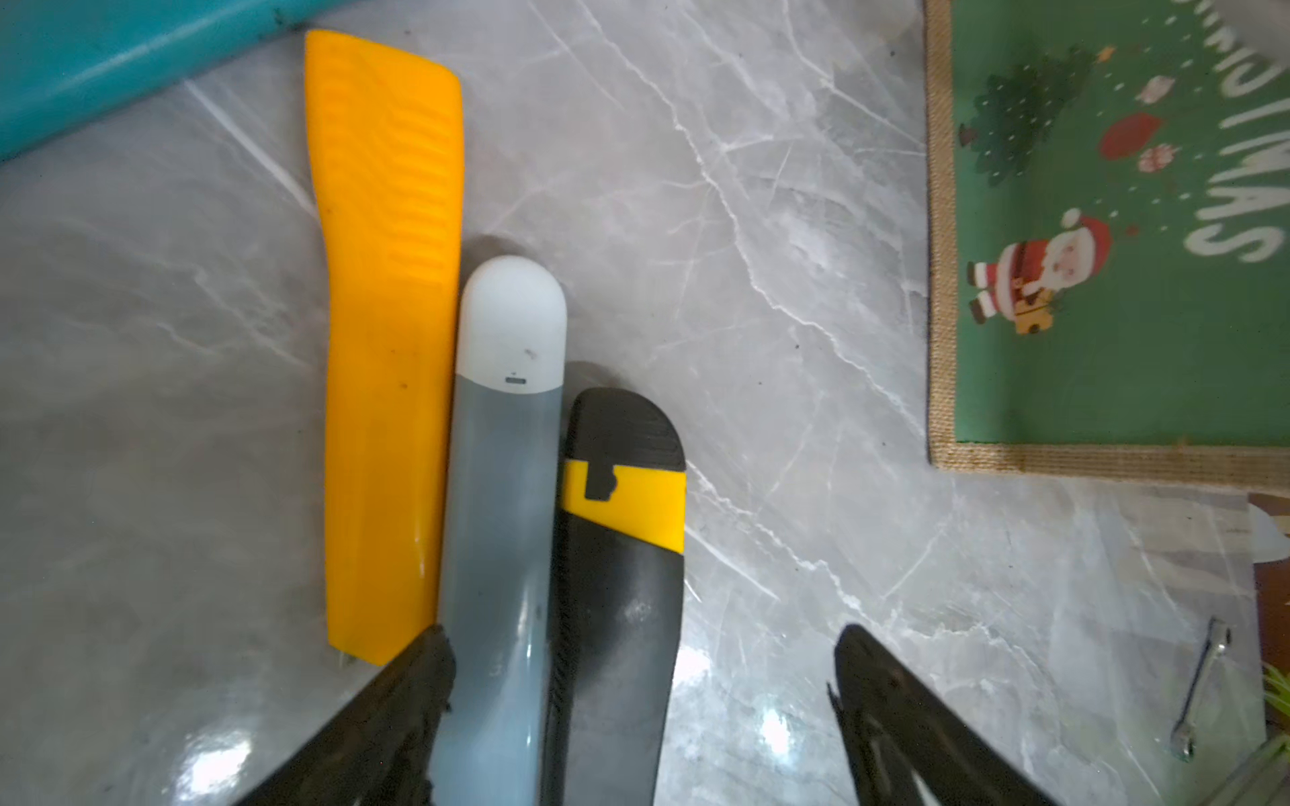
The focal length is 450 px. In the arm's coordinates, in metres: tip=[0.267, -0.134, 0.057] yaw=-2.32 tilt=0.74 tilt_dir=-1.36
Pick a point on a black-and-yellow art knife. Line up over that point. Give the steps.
Black-and-yellow art knife: at (613, 593)
Going straight down, the gripper lands at: (588, 608)
Gap right in the picture ≈ 0.006 m
Gap up in the picture ≈ 0.003 m
Picture right, in the arm's axes = (cos(yaw), sin(yaw)) = (cos(-2.32), sin(-2.32)) = (-0.681, -0.732)
Picture up, in the arm's axes = (-sin(yaw), cos(yaw)) = (0.732, -0.681)
Move = gap right × picture right + gap up × picture up = 0.006 × (-0.681, -0.732) + 0.003 × (0.732, -0.681) = (-0.002, -0.006) m
Goal = tip + move = (0.267, -0.134) + (-0.002, -0.006) = (0.265, -0.140) m
Distance to move = √((-0.002)² + (-0.006)²) = 0.006 m
Lined up already (within 0.02 m)? 0.006 < 0.02, so yes
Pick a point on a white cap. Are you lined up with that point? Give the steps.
White cap: at (512, 323)
Going straight down, the gripper lands at: (588, 608)
Gap right in the picture ≈ -0.024 m
Gap up in the picture ≈ 0.071 m
Picture right, in the arm's axes = (cos(yaw), sin(yaw)) = (cos(-2.32), sin(-2.32)) = (-0.681, -0.732)
Picture up, in the arm's axes = (-sin(yaw), cos(yaw)) = (0.732, -0.681)
Move = gap right × picture right + gap up × picture up = -0.024 × (-0.681, -0.732) + 0.071 × (0.732, -0.681) = (0.068, -0.031) m
Goal = tip + move = (0.267, -0.134) + (0.068, -0.031) = (0.335, -0.165) m
Distance to move = √(0.068² + (-0.031)²) = 0.075 m
Lined up (within 0.02 m)? 0.075 ≥ 0.02, so no
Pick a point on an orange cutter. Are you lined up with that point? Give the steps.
Orange cutter: at (387, 350)
Going straight down, the gripper lands at: (588, 608)
Gap right in the picture ≈ -0.052 m
Gap up in the picture ≈ 0.063 m
Picture right, in the arm's axes = (cos(yaw), sin(yaw)) = (cos(-2.32), sin(-2.32)) = (-0.681, -0.732)
Picture up, in the arm's axes = (-sin(yaw), cos(yaw)) = (0.732, -0.681)
Move = gap right × picture right + gap up × picture up = -0.052 × (-0.681, -0.732) + 0.063 × (0.732, -0.681) = (0.082, -0.005) m
Goal = tip + move = (0.267, -0.134) + (0.082, -0.005) = (0.349, -0.139) m
Distance to move = √(0.082² + (-0.005)²) = 0.082 m
Lined up (within 0.02 m)? 0.082 ≥ 0.02, so no
